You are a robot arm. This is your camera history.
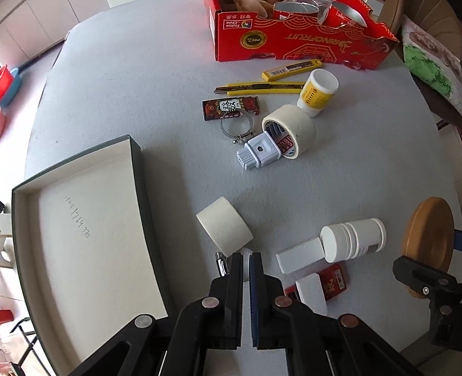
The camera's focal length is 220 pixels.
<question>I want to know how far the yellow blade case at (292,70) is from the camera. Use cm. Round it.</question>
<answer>25</answer>
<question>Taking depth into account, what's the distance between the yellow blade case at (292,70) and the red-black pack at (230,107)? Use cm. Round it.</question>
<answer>11</answer>
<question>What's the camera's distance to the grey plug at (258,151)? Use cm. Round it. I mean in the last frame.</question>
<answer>21</answer>
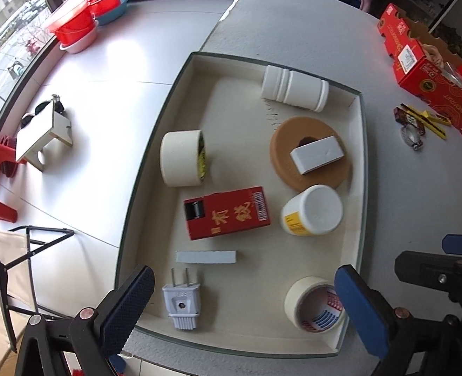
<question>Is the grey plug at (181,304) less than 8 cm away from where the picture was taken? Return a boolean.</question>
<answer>false</answer>
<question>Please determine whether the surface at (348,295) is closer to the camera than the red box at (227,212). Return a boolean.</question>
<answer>true</answer>
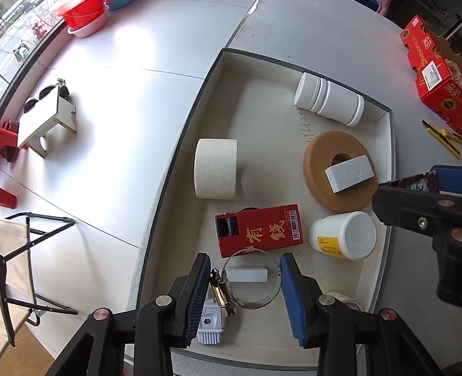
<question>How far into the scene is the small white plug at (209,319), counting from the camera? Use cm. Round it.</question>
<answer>15</answer>
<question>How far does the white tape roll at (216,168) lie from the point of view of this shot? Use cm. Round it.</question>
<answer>14</answer>
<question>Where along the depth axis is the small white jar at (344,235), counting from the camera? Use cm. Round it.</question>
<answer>12</answer>
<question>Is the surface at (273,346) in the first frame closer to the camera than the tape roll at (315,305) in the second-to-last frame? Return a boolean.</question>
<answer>true</answer>
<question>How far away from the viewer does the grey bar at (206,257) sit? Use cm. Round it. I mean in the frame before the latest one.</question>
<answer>16</answer>
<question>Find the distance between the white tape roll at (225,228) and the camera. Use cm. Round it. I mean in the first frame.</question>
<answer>17</answer>
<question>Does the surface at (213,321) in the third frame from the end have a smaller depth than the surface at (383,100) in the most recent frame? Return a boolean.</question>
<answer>true</answer>
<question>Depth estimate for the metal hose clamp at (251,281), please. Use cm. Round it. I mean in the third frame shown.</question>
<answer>15</answer>
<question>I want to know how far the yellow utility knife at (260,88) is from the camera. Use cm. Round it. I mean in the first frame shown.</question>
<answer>24</answer>
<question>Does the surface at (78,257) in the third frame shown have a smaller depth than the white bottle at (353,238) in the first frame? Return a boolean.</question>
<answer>false</answer>
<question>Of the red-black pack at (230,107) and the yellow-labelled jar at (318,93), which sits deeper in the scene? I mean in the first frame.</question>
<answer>red-black pack</answer>
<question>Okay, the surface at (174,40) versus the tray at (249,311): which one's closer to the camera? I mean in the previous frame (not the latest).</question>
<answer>tray at (249,311)</answer>
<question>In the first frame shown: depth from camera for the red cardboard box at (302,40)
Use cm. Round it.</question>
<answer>23</answer>
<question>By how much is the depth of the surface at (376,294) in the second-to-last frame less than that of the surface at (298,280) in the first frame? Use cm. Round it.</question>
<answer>12</answer>
